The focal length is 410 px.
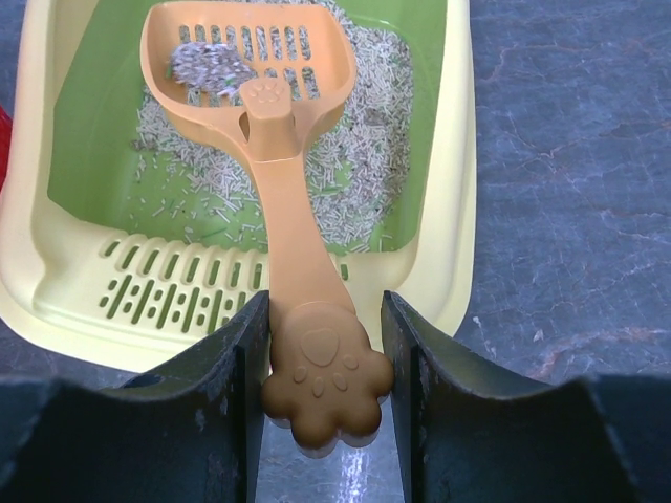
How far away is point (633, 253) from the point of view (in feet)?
1.10

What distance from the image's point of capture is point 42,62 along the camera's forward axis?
0.22m

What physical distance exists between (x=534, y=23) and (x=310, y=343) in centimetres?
45.0

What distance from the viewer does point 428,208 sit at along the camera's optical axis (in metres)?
0.22

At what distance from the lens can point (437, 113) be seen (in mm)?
220

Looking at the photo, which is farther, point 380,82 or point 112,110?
point 380,82

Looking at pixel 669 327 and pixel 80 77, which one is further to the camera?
pixel 669 327

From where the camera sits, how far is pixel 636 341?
1.020 feet

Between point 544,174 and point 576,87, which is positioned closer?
point 544,174

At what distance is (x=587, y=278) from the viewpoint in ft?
1.07

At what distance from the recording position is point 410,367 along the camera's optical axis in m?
0.10

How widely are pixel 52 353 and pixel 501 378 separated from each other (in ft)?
1.04

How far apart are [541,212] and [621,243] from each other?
69 mm

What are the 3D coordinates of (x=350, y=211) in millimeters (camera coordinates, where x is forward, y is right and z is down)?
(332, 14, -33)

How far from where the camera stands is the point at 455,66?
0.721ft

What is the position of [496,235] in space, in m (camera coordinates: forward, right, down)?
(0.336, 0.134, -0.014)

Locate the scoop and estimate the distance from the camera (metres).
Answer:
(284, 200), 0.151 metres

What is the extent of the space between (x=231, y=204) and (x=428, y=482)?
0.28 meters
